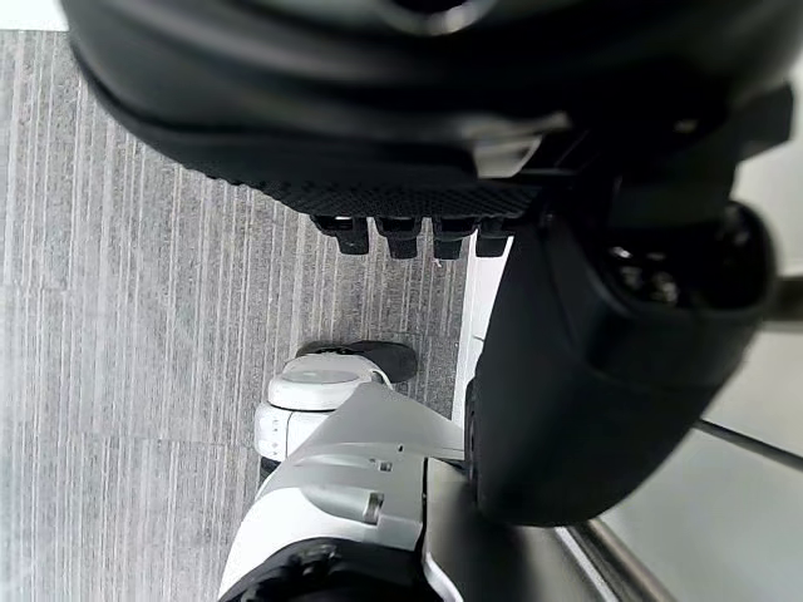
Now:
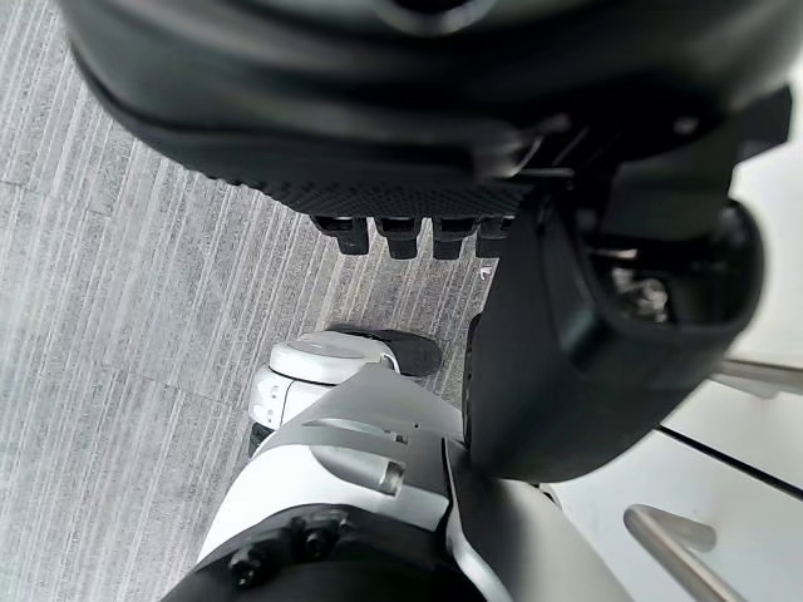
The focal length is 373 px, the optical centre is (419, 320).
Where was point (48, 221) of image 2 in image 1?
[8, 309]
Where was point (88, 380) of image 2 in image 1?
[83, 453]
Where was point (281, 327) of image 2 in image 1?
[257, 359]
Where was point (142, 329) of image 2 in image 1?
[122, 391]
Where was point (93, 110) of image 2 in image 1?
[26, 192]
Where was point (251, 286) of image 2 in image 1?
[217, 326]
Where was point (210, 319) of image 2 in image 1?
[185, 366]
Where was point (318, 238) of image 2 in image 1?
[271, 264]
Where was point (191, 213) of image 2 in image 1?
[143, 269]
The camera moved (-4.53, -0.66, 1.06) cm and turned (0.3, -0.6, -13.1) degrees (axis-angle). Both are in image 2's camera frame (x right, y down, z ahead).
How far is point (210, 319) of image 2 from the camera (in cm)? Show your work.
Same point in image 1: (185, 366)
Lens distortion: small
Corrected for the turn = (185, 366) rotated by (-0.3, 0.6, 13.1) degrees = (186, 314)
Disparity in x = 186 − 210 = -24 px
Pixels from centre = 186 − 419 = -233 px
Depth = (focal length × move right − pixels from centre × move ahead) ÷ disparity = (373 × (-4.53) − (-233) × 1.06) ÷ (-24) = (-1689.69 − (-246.98)) ÷ (-24) = -1442.71 ÷ (-24) = 60.1 cm
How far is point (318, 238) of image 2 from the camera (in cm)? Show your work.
Same point in image 1: (271, 264)
Lens distortion: small
Corrected for the turn = (271, 264) rotated by (-0.3, 0.6, 13.1) degrees = (292, 235)
Disparity in x = 292 − 318 = -26 px
Pixels from centre = 292 − 419 = -127 px
Depth = (focal length × move right − pixels from centre × move ahead) ÷ disparity = (373 × (-4.53) − (-127) × 1.06) ÷ (-26) = (-1689.69 − (-134.62)) ÷ (-26) = -1555.07 ÷ (-26) = 59.8 cm
